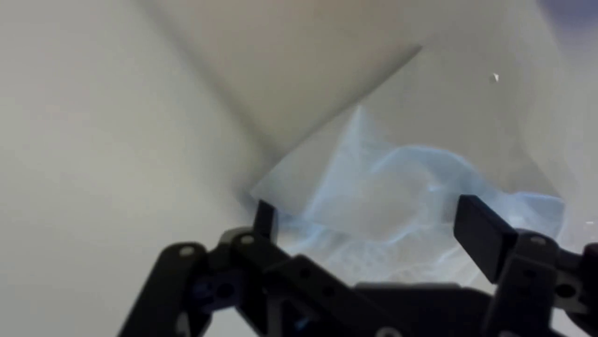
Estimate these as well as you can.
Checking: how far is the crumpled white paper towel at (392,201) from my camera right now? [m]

Approximately 0.173 metres.

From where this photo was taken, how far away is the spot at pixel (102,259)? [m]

It's about 0.159 metres away.

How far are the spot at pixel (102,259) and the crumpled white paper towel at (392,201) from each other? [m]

0.141 metres or so.

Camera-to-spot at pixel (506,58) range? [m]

I'd estimate 0.164 metres.

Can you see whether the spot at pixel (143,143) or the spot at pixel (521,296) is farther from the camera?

The spot at pixel (143,143) lies farther out.

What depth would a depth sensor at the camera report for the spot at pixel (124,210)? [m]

The spot at pixel (124,210) sits about 0.156 metres away.

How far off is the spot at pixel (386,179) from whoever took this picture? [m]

Maybe 0.170 metres.

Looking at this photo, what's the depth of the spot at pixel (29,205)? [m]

I'd say 0.150 metres.

